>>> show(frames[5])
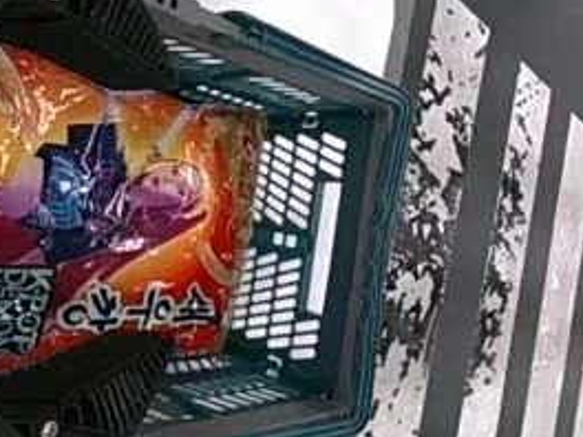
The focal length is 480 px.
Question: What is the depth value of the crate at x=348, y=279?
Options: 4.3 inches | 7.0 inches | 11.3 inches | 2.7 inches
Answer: 11.3 inches

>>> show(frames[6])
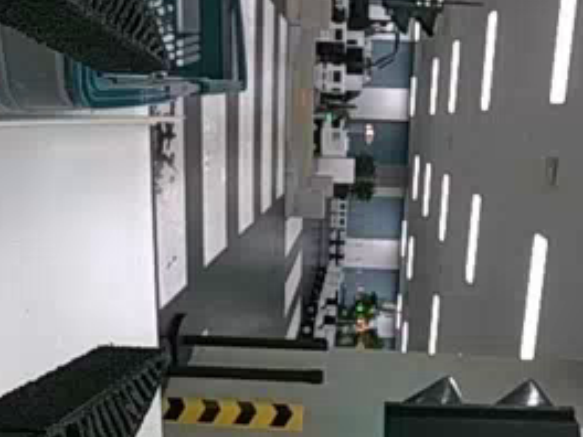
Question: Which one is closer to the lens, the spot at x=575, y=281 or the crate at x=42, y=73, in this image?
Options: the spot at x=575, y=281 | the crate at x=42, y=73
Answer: the crate at x=42, y=73

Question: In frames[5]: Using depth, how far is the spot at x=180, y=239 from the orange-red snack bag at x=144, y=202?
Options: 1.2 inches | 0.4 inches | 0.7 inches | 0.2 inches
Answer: 1.2 inches

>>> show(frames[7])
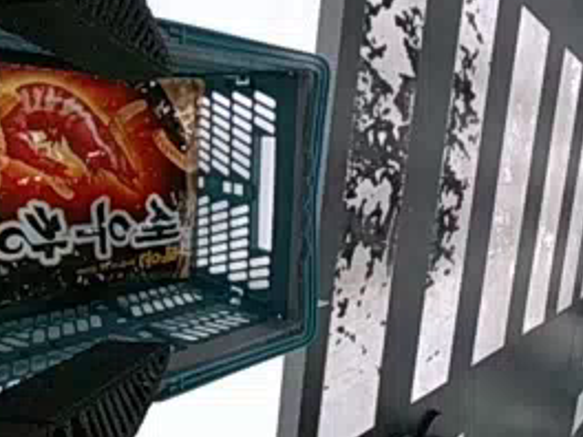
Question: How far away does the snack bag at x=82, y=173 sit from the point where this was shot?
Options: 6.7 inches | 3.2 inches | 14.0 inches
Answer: 14.0 inches

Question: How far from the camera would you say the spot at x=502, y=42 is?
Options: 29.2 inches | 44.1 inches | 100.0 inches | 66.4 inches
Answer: 100.0 inches

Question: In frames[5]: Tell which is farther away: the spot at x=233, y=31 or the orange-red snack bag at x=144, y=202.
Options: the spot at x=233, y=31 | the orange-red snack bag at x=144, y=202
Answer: the orange-red snack bag at x=144, y=202

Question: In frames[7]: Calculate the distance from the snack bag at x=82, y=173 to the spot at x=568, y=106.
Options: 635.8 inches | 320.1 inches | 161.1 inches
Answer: 161.1 inches

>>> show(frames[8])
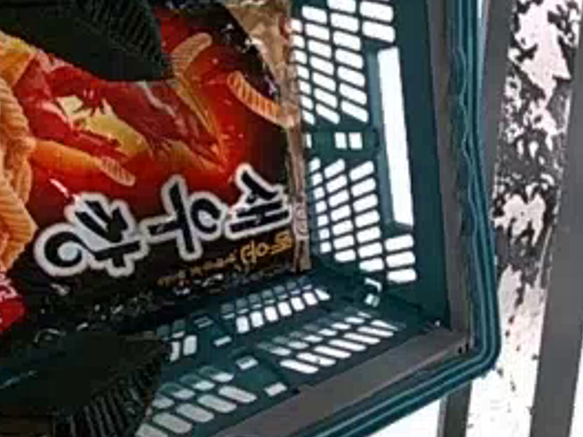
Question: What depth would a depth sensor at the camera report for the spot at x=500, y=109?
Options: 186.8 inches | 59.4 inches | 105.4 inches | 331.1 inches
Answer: 59.4 inches

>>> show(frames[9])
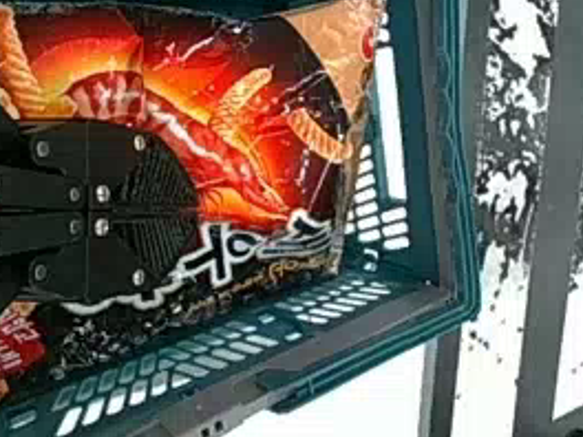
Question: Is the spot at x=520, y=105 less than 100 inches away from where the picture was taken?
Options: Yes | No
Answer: Yes

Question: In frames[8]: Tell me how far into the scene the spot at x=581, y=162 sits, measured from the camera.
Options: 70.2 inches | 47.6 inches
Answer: 70.2 inches

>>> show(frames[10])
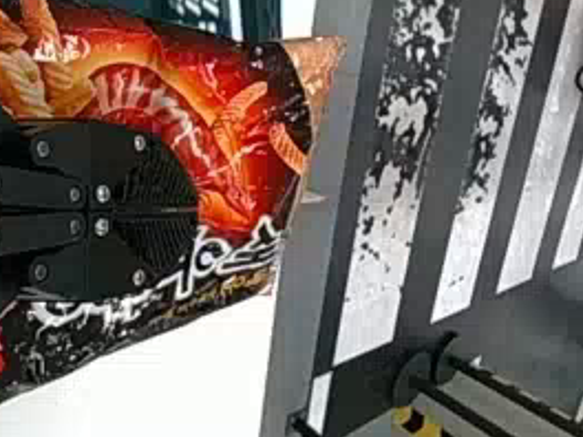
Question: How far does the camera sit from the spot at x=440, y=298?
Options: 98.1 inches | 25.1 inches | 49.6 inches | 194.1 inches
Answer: 98.1 inches

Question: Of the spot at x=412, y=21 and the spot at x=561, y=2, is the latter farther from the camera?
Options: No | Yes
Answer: Yes

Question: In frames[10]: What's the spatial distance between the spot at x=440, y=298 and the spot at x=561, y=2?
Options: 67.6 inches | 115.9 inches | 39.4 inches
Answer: 67.6 inches

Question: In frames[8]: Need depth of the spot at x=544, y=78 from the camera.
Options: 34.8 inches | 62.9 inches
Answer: 62.9 inches

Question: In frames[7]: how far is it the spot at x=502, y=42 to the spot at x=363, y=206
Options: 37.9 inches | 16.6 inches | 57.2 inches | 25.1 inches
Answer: 57.2 inches

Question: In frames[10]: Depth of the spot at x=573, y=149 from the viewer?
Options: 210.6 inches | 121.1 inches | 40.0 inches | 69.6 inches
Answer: 121.1 inches

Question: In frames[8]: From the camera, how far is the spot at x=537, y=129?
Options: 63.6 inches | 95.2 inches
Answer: 63.6 inches

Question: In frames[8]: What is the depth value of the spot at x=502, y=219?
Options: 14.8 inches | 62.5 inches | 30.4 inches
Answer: 62.5 inches

